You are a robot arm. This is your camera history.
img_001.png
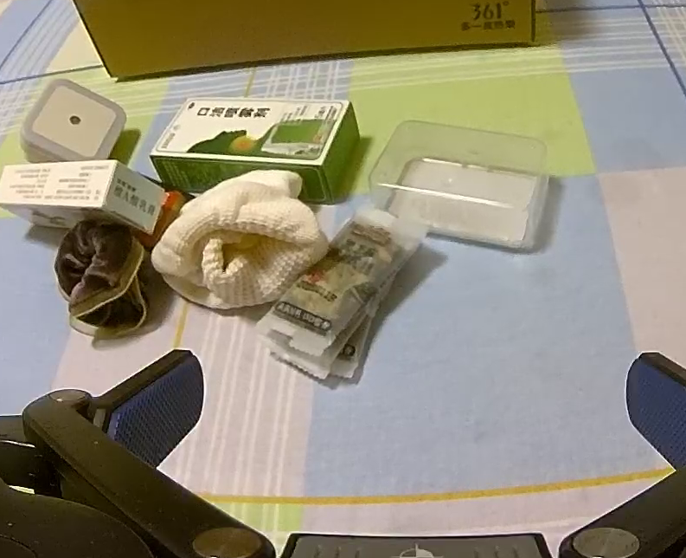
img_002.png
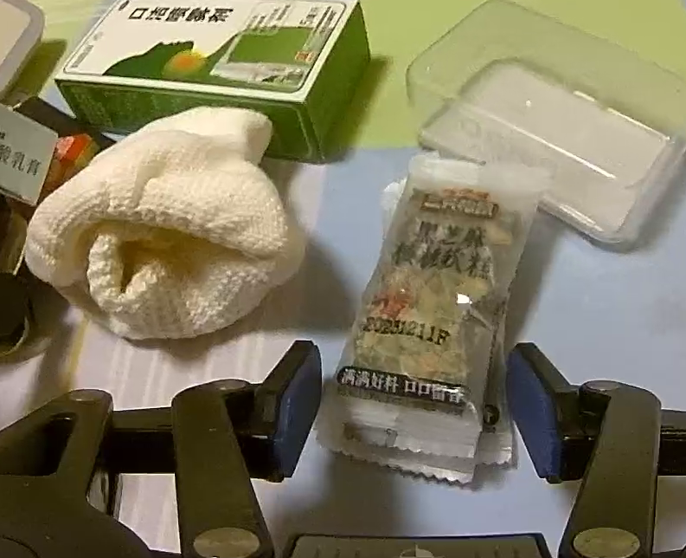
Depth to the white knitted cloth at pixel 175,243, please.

Depth: 6.8 inches.

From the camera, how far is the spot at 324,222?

Somewhere near 8.3 inches.

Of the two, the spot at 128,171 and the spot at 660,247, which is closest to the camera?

The spot at 128,171, I think.

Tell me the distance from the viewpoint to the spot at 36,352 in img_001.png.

It's 13.4 inches away.

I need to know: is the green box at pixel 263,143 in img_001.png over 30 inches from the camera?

no

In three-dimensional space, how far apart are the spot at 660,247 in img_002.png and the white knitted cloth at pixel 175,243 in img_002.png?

About 5.7 inches apart.

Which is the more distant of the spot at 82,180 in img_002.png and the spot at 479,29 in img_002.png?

The spot at 479,29 in img_002.png lies farther out.

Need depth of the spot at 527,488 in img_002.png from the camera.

6.2 inches, roughly.

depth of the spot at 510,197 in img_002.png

6.8 inches or so.

